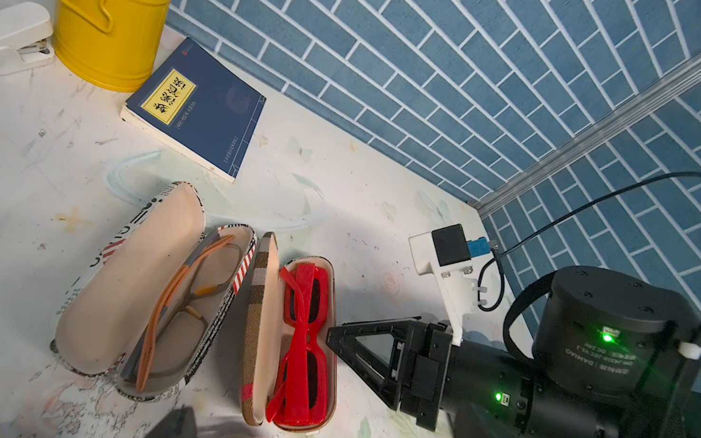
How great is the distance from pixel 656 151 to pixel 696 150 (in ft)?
0.178

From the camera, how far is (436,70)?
612 mm

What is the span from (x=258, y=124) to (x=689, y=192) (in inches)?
31.30

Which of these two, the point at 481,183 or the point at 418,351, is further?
the point at 481,183

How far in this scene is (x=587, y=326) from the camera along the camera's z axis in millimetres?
189

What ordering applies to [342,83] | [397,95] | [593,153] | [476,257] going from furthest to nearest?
[593,153] → [397,95] → [342,83] → [476,257]

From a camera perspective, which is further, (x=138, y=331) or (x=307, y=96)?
(x=307, y=96)

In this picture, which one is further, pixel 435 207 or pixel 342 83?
pixel 435 207

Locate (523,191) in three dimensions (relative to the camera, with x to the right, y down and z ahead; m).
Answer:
(0.447, -0.064, 0.881)

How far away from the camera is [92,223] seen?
25.0 centimetres

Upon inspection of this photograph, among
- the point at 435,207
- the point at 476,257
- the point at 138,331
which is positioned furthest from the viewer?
the point at 435,207

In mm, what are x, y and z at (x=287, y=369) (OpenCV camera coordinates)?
(-55, 121, 268)

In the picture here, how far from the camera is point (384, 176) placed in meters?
0.649

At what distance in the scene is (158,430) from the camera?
0.075m

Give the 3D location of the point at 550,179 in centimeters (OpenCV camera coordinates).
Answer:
(49.3, -9.1, 84.4)

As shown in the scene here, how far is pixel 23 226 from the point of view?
0.218 metres

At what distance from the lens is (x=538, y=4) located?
0.552 meters

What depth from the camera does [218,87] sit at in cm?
42.9

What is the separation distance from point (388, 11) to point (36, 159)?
493 mm

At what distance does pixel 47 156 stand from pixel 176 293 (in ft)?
0.514

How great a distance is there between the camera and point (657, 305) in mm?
191

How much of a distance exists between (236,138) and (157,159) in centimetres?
10.6

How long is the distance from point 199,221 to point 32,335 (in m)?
0.144
